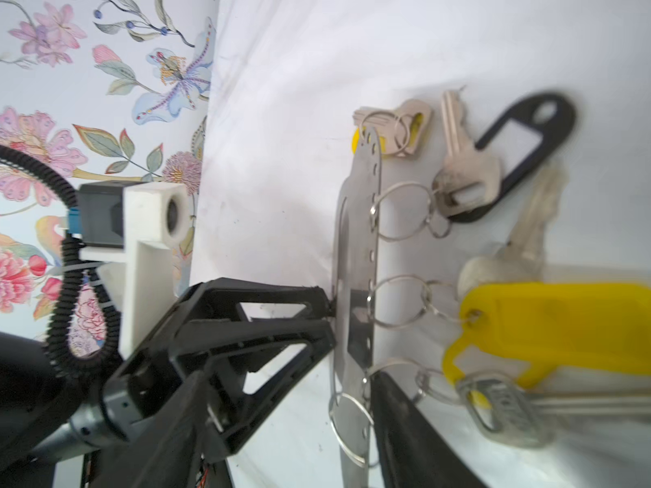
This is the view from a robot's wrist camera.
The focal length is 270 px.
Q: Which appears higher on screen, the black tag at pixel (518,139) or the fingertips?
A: In the photo, the black tag at pixel (518,139) appears higher than the fingertips.
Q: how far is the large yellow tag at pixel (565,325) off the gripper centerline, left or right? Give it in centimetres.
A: The left/right displacement of the large yellow tag at pixel (565,325) relative to the tool tip is 7.5 centimetres right.
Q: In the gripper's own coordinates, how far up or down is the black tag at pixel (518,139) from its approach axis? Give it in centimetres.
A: The up/down offset of the black tag at pixel (518,139) from the tool axis, in the gripper's frame, is 7.1 centimetres up.
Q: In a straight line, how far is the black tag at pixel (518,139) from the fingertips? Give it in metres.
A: The gap between the jaw tips and the black tag at pixel (518,139) is about 0.116 metres.
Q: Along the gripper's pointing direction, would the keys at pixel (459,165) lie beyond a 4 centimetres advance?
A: yes
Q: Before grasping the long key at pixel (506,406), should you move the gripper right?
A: yes
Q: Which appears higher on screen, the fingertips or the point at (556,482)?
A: The fingertips are higher in the photo.
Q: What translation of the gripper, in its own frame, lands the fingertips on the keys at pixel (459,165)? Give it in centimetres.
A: The fingertips will meet the keys at pixel (459,165) after a gripper-frame move of 7.3 centimetres right, 5.9 centimetres up and 5.0 centimetres forward.
